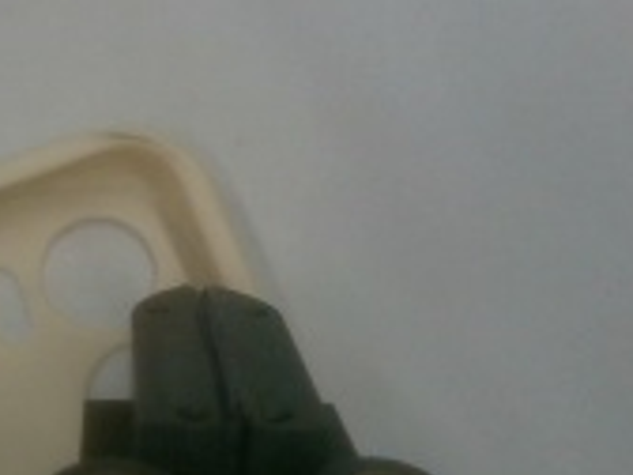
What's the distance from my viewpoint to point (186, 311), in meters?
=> 0.095 m.
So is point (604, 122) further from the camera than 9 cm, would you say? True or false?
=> True.
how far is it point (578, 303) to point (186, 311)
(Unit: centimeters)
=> 7.1 cm.
